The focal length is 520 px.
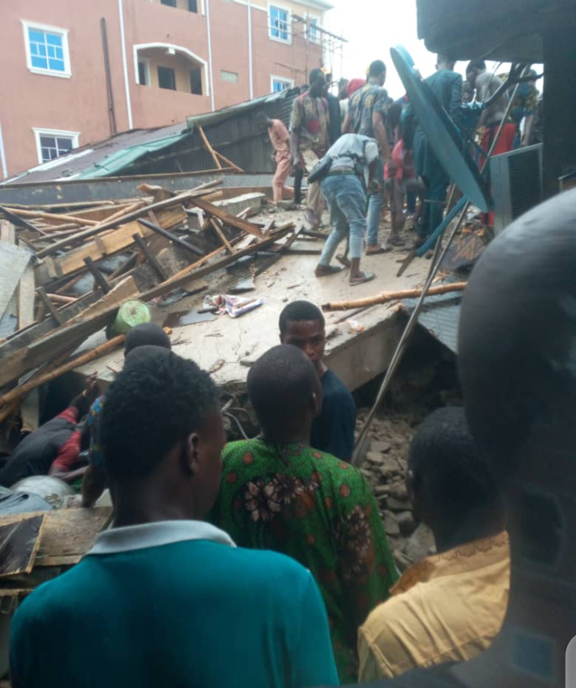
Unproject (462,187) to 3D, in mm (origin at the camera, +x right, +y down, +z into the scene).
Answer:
(809, -725, 2395)

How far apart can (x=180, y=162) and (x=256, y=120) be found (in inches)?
93.6

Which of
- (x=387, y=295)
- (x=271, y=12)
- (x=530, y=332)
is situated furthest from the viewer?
(x=271, y=12)

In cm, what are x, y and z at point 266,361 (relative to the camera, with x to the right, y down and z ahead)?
(-7, 6, 176)

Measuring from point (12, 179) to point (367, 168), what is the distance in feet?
39.1

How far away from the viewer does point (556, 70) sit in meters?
2.42

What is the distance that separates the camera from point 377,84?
644 cm

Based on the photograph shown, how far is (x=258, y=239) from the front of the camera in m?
7.01

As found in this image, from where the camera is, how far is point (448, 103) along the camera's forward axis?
4691 mm

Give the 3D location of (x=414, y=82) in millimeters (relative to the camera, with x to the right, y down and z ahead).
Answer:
(545, -1121, 2225)

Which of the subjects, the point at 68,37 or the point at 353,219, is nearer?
the point at 353,219

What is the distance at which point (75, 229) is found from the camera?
291 inches

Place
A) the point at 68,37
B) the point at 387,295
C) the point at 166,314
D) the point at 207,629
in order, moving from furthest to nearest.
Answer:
the point at 68,37, the point at 166,314, the point at 387,295, the point at 207,629

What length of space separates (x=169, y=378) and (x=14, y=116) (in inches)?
794

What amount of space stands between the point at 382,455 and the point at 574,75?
255 centimetres

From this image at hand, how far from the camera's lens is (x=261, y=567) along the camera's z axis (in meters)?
0.93

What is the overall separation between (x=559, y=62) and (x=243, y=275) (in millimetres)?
4698

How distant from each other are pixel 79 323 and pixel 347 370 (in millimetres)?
2914

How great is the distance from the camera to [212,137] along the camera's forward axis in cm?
1397

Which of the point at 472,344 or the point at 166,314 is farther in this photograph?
the point at 166,314

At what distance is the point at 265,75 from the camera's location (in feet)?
78.4

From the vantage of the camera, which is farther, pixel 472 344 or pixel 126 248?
pixel 126 248

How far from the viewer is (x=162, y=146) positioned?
13.0 metres
